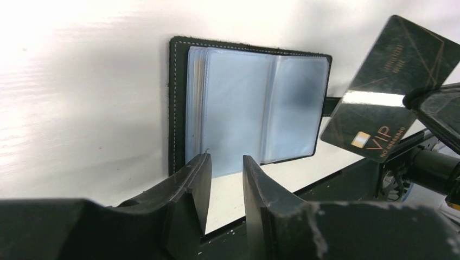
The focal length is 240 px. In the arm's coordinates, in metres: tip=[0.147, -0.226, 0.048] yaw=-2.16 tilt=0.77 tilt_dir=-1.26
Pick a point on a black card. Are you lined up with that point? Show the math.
Black card: at (413, 59)
Going straight down, the gripper lands at: (207, 145)
Offset right in the image ≈ 0.105 m
Offset up in the image ≈ 0.061 m
Image right, in the arm's axes = (cos(yaw), sin(yaw)) = (cos(-2.16), sin(-2.16)) = (-0.556, -0.831)
Image up, in the arm's axes = (-sin(yaw), cos(yaw)) = (0.831, -0.556)
Move = offset right × image right + offset up × image up = 0.105 × (-0.556, -0.831) + 0.061 × (0.831, -0.556) = (-0.008, -0.121) m
New position = tip + move = (0.147, -0.226) + (-0.008, -0.121) = (0.139, -0.347) m
Length of the move = √((-0.008)² + (-0.121)²) = 0.121 m
Lined up (within 0.02 m)? 0.121 ≥ 0.02, so no
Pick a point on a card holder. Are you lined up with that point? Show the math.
Card holder: at (253, 116)
Going straight down, the gripper lands at: (207, 145)
Offset right in the image ≈ 0.042 m
Offset up in the image ≈ 0.016 m
Image right, in the arm's axes = (cos(yaw), sin(yaw)) = (cos(-2.16), sin(-2.16)) = (-0.556, -0.831)
Image up, in the arm's axes = (-sin(yaw), cos(yaw)) = (0.831, -0.556)
Move = offset right × image right + offset up × image up = 0.042 × (-0.556, -0.831) + 0.016 × (0.831, -0.556) = (-0.010, -0.044) m
New position = tip + move = (0.147, -0.226) + (-0.010, -0.044) = (0.137, -0.270) m
Length of the move = √((-0.010)² + (-0.044)²) = 0.045 m
Lined up (within 0.02 m)? 0.045 ≥ 0.02, so no
